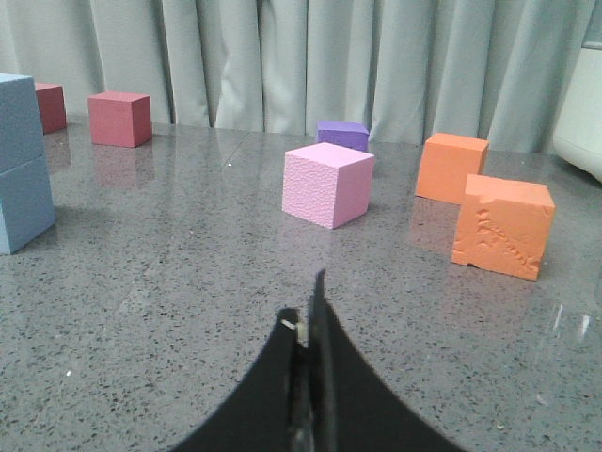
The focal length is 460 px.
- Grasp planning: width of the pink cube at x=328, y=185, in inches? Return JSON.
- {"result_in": 3.4}
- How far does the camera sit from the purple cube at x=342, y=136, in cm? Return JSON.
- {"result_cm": 53.7}
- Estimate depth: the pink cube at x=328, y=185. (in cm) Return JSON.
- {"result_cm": 40.7}
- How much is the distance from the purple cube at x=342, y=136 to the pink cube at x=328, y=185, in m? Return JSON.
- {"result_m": 0.148}
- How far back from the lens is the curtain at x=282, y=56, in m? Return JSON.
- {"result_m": 0.724}
